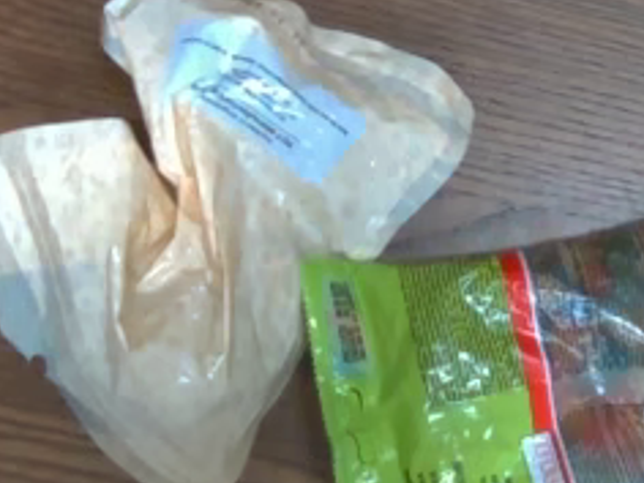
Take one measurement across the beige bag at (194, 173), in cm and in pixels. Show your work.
True size ≈ 15.9 cm
Endpoints: (53, 375), (305, 16)
Apparent size = sqrt((305 - 53)^2 + (375 - 16)^2) = 439 px
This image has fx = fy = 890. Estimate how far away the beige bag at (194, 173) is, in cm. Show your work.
Depth = focal length * true size / apparent size = 890 * 15.9 / 439 = 32.2 cm
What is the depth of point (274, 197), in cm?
31.6
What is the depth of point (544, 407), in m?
0.338
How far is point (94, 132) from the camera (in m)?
0.287
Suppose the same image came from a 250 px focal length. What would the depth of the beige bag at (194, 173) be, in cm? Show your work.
Depth = focal length * true size / apparent size = 250 * 15.9 / 439 = 9.1 cm
